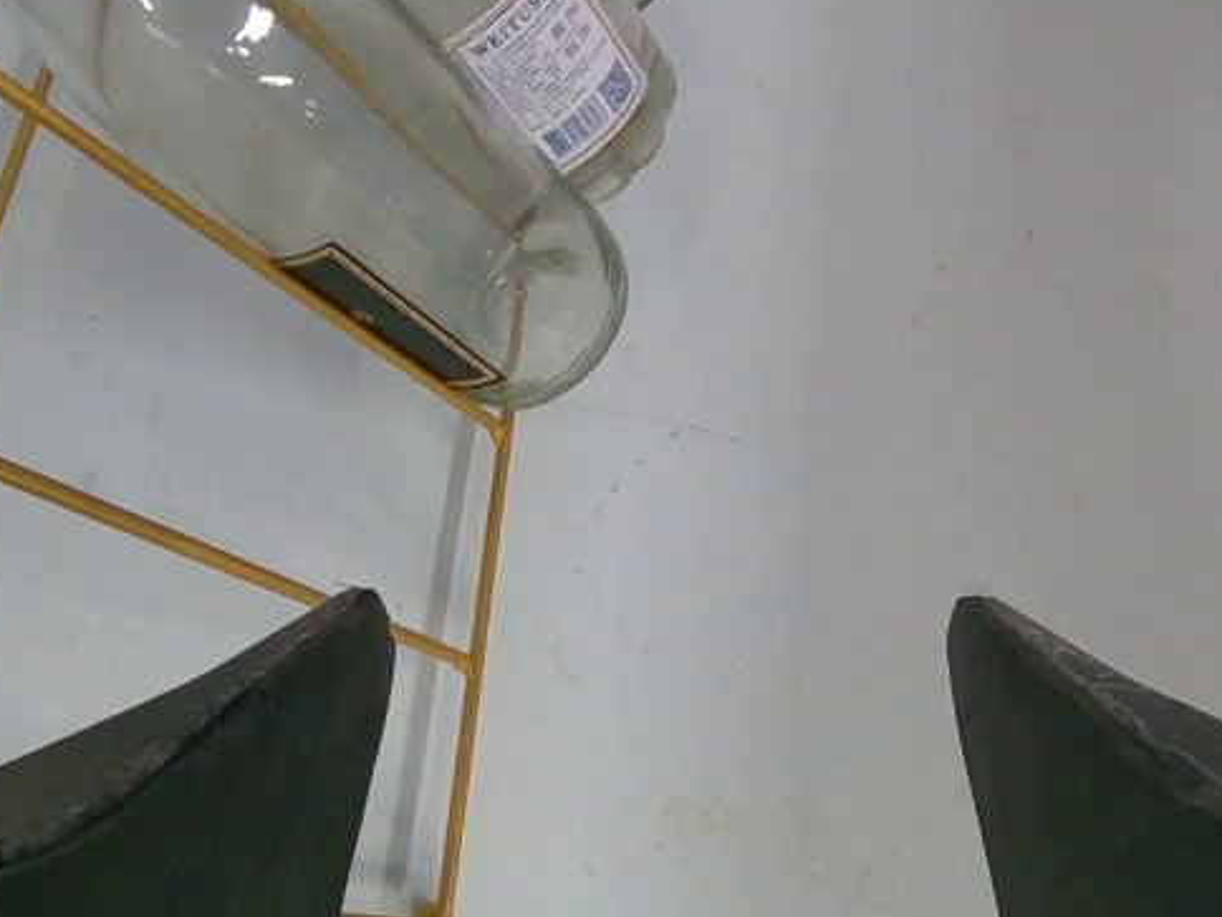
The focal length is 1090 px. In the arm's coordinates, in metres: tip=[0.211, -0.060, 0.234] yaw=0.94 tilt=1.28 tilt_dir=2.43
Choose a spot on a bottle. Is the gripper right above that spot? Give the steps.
Bottle: at (248, 64)
Where the gripper would land: (484, 806)
Offset right in the image ≈ -0.082 m
Offset up in the image ≈ 0.157 m
Image right, in the arm's axes = (cos(yaw), sin(yaw)) = (cos(0.94), sin(0.94)) = (0.590, 0.808)
Image up, in the arm's axes = (-sin(yaw), cos(yaw)) = (-0.808, 0.590)
Move = offset right × image right + offset up × image up = -0.082 × (0.590, 0.808) + 0.157 × (-0.808, 0.590) = (-0.175, 0.026) m
Target = tip + move = (0.211, -0.060) + (-0.175, 0.026) = (0.036, -0.034) m
Length of the move = √((-0.175)² + 0.026²) = 0.177 m
Lined up (within 0.02 m)? 0.177 ≥ 0.02, so no
